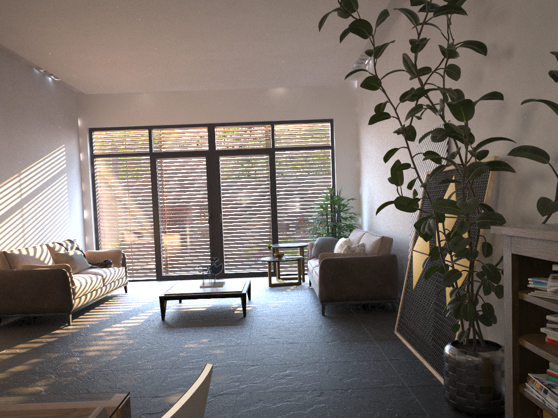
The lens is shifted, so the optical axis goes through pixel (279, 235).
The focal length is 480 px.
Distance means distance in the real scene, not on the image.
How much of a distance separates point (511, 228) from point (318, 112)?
698 cm

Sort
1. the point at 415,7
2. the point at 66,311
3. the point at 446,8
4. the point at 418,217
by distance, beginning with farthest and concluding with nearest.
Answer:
the point at 66,311, the point at 415,7, the point at 418,217, the point at 446,8

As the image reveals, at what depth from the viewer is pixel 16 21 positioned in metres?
5.21

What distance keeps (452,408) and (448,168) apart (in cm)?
204

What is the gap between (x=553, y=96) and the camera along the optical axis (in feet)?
8.81

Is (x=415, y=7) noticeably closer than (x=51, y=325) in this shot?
Yes

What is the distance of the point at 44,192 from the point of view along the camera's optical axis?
745 centimetres

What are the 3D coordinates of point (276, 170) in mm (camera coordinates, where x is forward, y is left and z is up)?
(9113, 57, 1227)

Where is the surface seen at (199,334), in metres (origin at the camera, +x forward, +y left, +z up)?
(5.06, 0.84, -1.04)

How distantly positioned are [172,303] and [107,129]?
399cm

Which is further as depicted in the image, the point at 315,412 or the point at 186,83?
the point at 186,83

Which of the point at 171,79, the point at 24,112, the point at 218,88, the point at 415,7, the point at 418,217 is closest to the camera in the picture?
the point at 418,217

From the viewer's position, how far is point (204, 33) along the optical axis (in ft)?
19.0

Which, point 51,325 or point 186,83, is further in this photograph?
point 186,83

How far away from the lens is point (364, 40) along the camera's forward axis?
246 inches

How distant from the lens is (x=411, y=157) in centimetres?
331

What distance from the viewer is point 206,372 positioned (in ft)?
3.84

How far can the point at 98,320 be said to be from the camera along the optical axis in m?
5.91

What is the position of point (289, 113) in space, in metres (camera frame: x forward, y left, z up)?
(8.87, -0.20, 2.25)

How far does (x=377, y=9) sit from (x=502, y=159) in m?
2.79

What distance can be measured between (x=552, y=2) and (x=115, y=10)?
412cm

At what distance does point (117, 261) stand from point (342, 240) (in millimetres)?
3546

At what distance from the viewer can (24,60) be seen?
692cm
